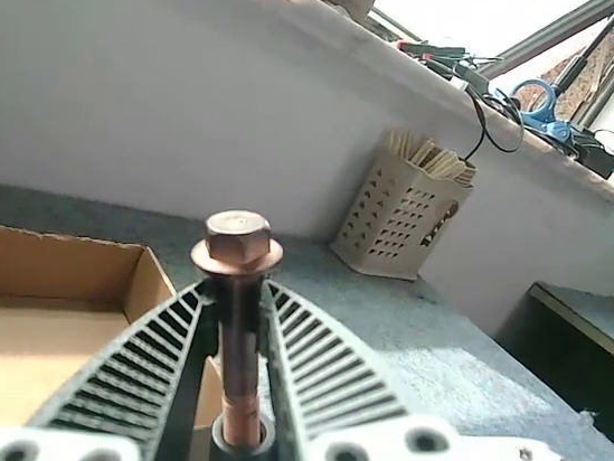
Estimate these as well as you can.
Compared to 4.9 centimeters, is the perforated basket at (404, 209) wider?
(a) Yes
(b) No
a

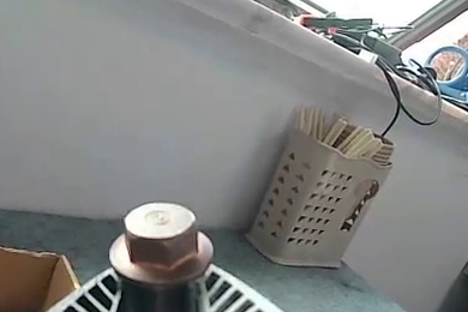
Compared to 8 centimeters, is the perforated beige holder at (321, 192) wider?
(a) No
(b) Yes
b

